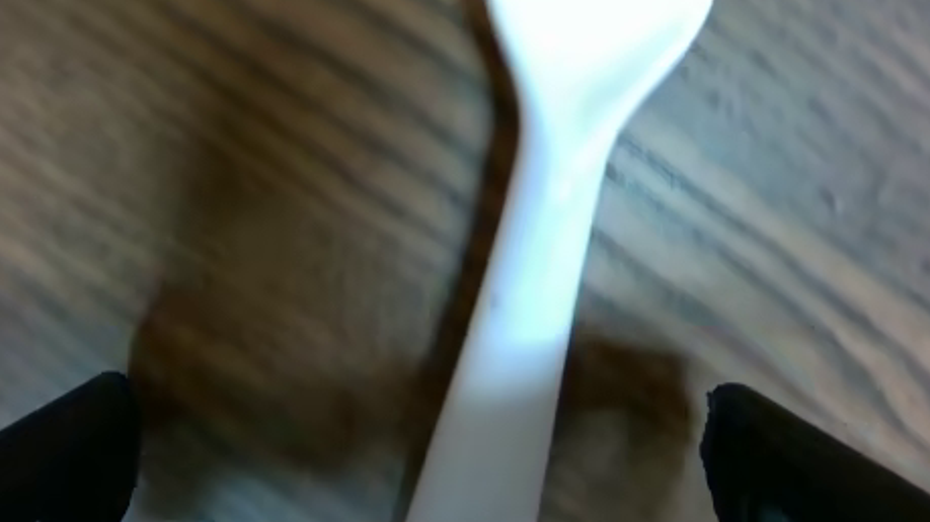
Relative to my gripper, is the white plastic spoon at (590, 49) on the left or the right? right
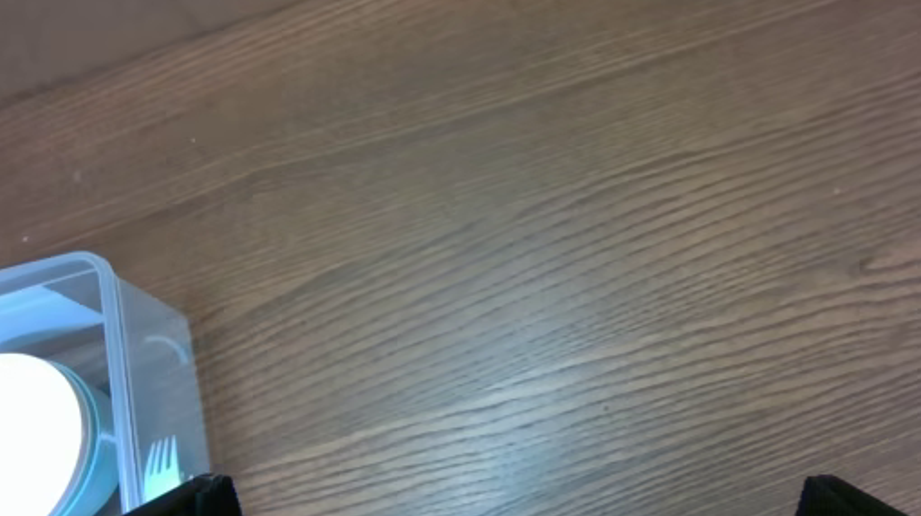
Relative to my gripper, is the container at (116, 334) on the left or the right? left
